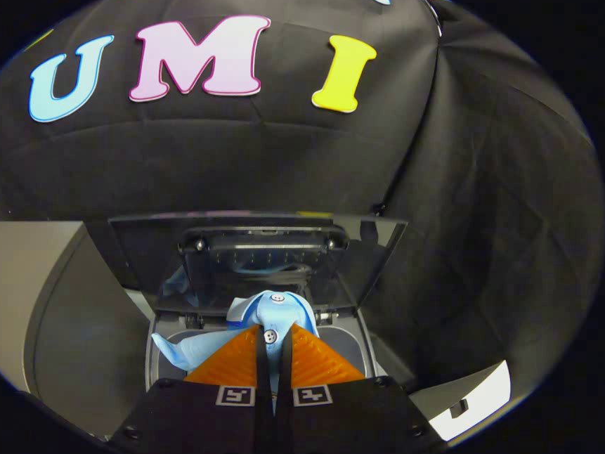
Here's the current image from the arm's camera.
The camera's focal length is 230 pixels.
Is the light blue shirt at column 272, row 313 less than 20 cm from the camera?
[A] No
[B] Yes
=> [B]
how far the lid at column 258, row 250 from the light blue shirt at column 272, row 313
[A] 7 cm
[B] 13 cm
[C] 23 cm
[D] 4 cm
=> [B]
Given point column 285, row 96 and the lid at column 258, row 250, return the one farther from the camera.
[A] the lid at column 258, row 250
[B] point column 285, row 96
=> [B]
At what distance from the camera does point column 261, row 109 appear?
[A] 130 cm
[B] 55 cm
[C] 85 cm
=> [B]
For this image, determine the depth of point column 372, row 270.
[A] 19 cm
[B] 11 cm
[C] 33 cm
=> [C]
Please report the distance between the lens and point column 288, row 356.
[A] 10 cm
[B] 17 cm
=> [A]
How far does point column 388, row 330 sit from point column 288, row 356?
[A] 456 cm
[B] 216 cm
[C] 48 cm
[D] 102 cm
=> [D]
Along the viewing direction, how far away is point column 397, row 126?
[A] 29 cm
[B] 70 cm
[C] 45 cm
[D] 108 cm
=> [B]
